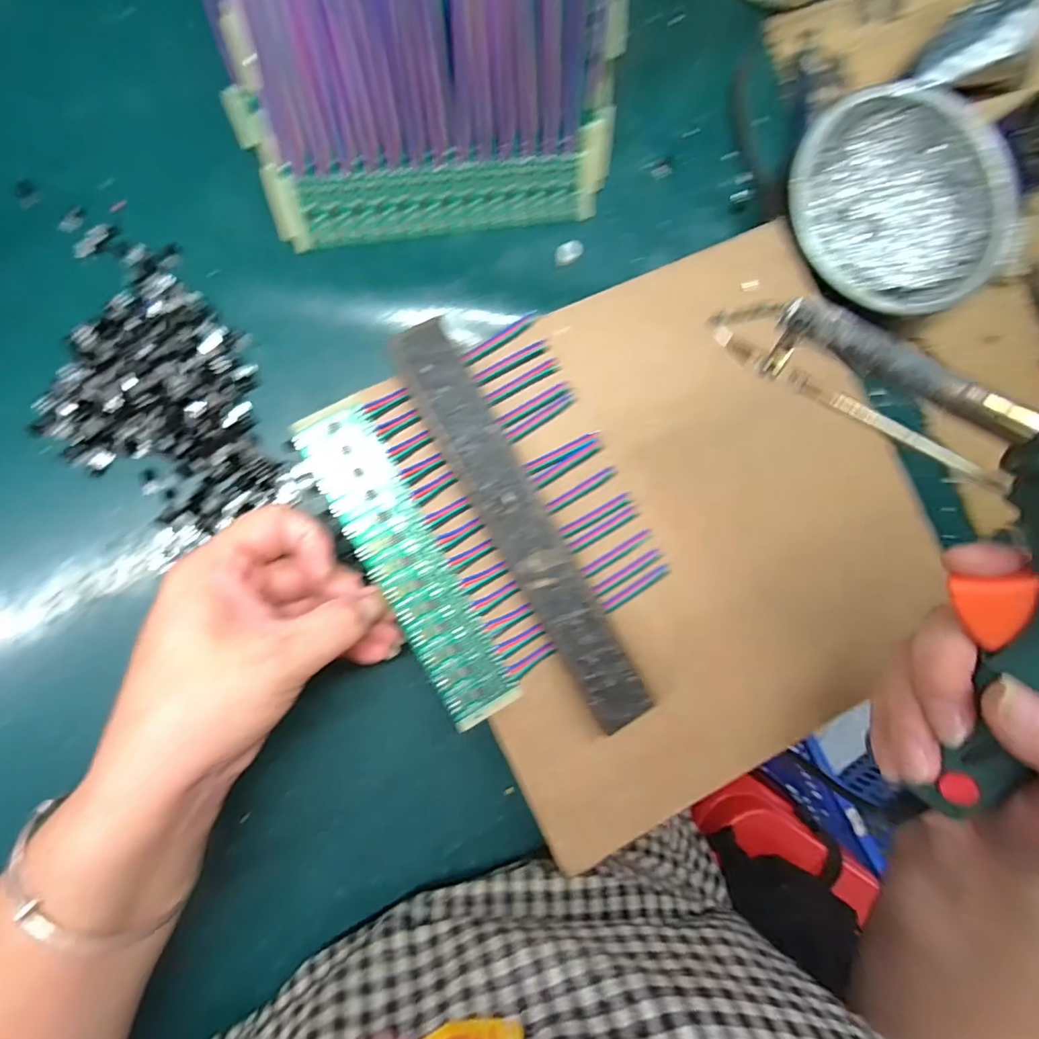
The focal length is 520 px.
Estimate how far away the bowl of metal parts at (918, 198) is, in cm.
30.5
